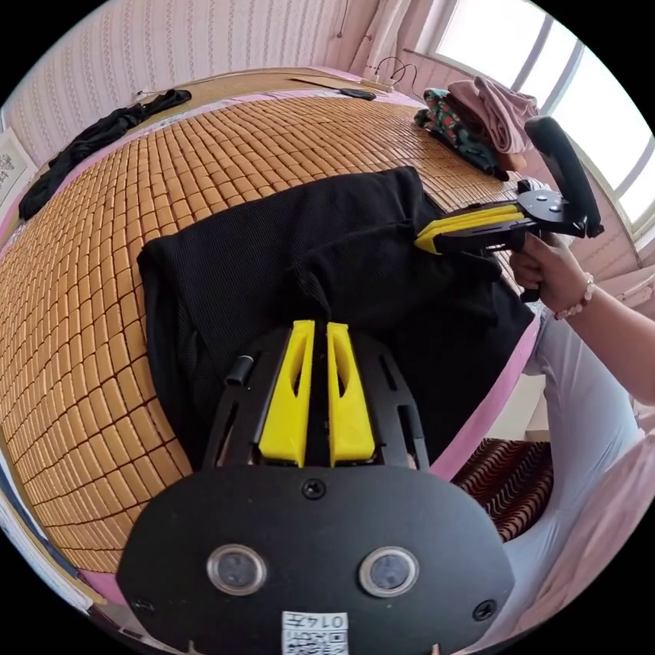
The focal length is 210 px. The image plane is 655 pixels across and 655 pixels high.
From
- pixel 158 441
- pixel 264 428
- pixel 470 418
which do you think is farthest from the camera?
pixel 470 418

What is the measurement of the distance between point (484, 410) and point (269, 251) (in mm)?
299

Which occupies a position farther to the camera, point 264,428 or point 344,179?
point 344,179

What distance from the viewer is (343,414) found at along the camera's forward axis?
73mm

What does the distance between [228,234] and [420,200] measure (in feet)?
0.913

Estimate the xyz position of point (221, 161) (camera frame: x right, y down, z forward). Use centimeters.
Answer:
(-18.7, -29.3, 28.0)

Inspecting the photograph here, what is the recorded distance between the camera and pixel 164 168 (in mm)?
258

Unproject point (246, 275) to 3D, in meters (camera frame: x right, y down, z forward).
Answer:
(-0.075, -0.048, 0.186)

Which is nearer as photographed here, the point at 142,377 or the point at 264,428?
the point at 264,428

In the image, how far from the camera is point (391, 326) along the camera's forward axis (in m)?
0.207

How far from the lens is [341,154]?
339mm

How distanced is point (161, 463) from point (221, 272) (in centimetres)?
18.9

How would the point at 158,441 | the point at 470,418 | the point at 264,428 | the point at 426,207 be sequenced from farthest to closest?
1. the point at 426,207
2. the point at 470,418
3. the point at 158,441
4. the point at 264,428

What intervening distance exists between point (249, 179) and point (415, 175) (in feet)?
0.897

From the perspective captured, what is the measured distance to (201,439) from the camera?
142 millimetres

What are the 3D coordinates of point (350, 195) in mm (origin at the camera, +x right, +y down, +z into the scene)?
(30, -167, 240)

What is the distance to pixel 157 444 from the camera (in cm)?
13.9

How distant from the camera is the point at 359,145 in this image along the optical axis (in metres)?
0.362

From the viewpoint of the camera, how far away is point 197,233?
0.190 metres

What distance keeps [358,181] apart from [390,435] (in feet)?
0.988

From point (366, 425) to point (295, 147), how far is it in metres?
0.468

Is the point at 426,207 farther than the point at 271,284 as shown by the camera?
Yes

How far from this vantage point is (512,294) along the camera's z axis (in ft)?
0.878
